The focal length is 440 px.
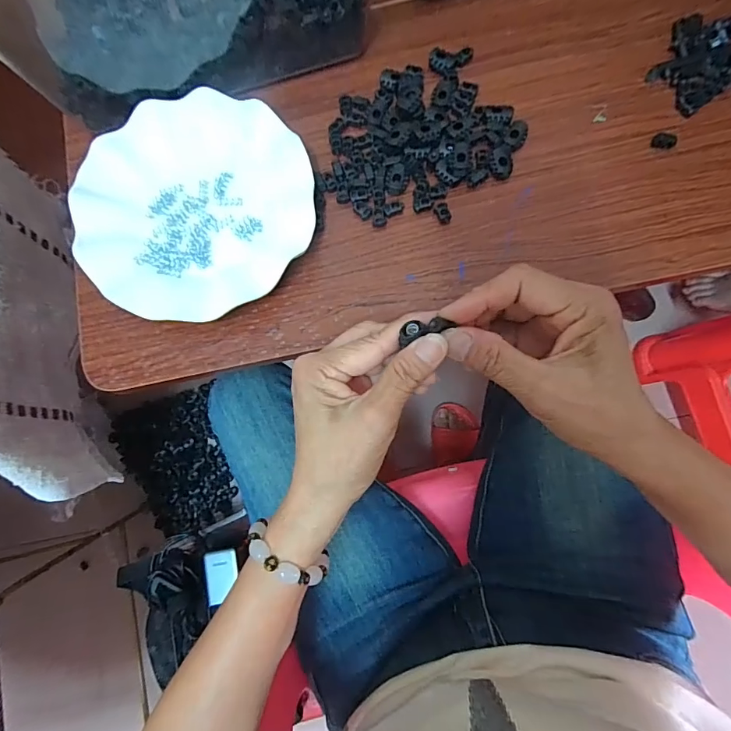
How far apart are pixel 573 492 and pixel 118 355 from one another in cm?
42.0

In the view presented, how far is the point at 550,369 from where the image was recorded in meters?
0.23

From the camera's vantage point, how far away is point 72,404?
0.48 meters

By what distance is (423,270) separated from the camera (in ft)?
1.11

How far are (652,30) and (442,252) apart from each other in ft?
0.80

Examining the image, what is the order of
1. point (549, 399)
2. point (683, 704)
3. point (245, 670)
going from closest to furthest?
point (549, 399)
point (245, 670)
point (683, 704)

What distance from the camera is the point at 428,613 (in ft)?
1.26

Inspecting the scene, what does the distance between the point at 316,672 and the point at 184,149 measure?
1.571ft

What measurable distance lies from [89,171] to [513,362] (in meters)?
0.35

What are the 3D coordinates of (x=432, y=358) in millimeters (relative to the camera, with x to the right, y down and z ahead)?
(36, -3, 240)

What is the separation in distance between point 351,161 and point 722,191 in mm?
275

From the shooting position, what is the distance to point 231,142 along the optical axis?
0.35m

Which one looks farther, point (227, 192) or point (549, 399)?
point (227, 192)

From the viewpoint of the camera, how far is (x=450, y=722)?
0.24 meters

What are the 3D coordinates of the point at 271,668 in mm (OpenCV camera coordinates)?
(-60, 193, 266)

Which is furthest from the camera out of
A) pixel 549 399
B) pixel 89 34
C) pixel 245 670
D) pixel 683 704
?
pixel 89 34

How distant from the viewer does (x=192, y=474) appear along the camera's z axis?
0.79 m

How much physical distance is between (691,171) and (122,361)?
45.6 cm

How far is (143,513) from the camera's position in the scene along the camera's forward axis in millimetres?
767

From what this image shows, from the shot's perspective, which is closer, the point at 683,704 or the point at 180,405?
the point at 683,704

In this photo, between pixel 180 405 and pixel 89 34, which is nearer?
pixel 89 34

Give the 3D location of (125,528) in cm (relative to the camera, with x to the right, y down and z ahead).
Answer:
(-41.1, 28.0, 71.3)

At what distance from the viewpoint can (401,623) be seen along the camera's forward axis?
0.38 meters
